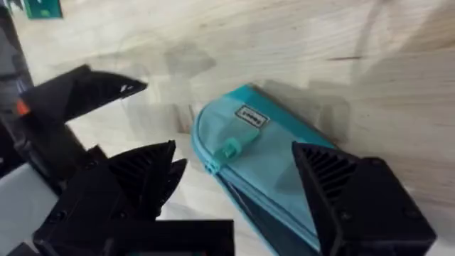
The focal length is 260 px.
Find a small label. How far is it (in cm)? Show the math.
Location: (254, 118)
Opposite edges: (238, 109), (265, 124)
Apparent span = sqrt((265 - 238)^2 + (124 - 109)^2) = 31 px
Physical span: about 3.2 cm
Depth = focal length * physical span / apparent span = 260 * 3.2 / 31 = 26.8 cm
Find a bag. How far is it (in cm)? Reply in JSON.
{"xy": [245, 131], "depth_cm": 25.1}
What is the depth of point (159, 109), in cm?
42.3
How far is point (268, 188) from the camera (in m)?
0.22
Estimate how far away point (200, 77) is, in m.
0.35
